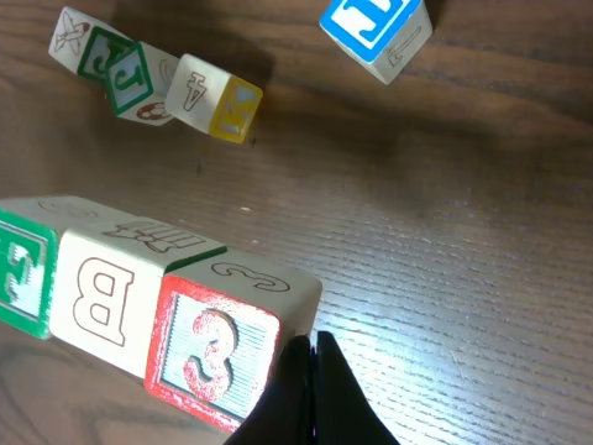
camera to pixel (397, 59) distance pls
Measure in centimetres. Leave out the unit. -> 16.3
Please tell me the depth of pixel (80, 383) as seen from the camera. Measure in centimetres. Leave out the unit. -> 27.6
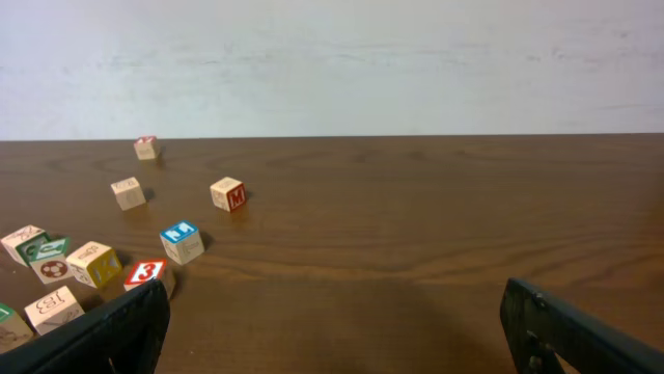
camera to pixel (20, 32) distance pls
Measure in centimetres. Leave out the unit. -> 55.6
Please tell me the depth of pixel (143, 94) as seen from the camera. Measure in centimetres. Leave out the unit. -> 58.8
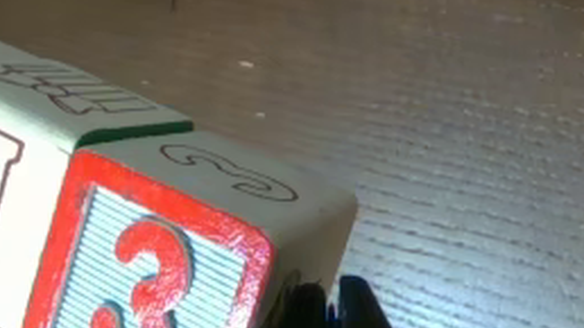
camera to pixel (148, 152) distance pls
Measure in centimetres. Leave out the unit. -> 9.7
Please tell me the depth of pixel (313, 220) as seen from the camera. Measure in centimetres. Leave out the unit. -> 9.3
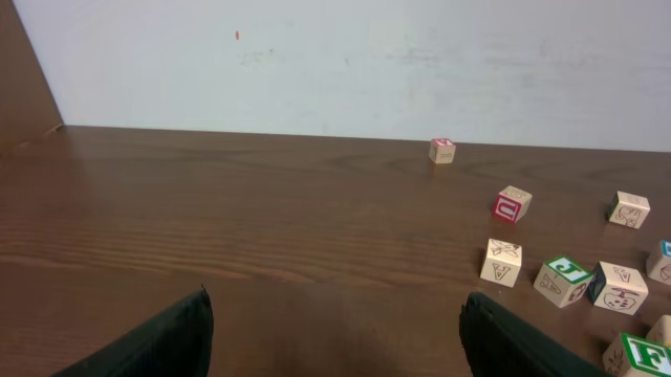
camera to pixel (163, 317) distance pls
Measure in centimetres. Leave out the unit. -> 7.4
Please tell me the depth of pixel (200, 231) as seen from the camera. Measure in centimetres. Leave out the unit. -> 38.0
